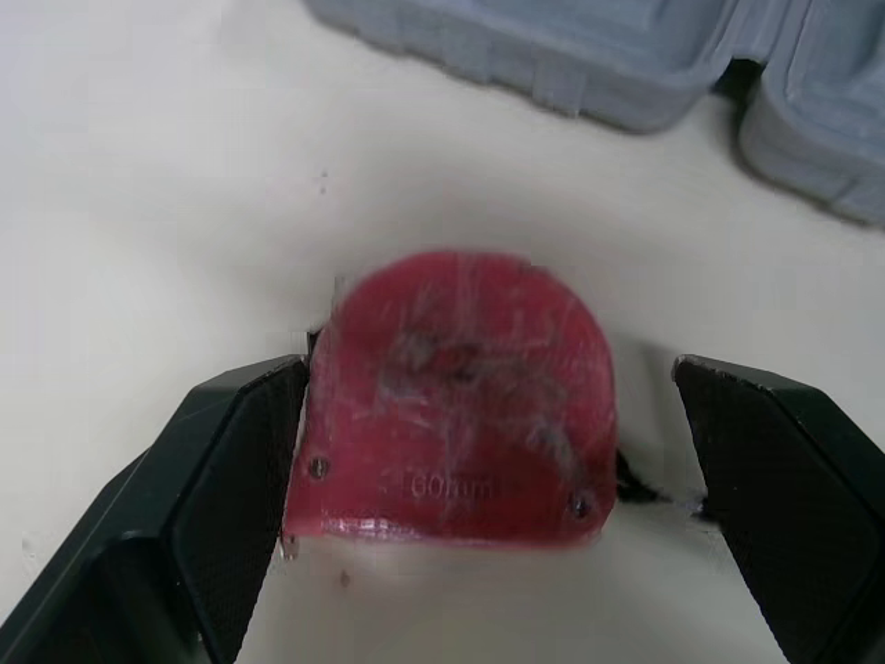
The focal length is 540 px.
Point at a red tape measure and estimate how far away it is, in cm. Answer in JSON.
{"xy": [462, 403], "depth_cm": 9.3}
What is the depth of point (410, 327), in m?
0.097
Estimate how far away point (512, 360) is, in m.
0.097
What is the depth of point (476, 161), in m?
0.131
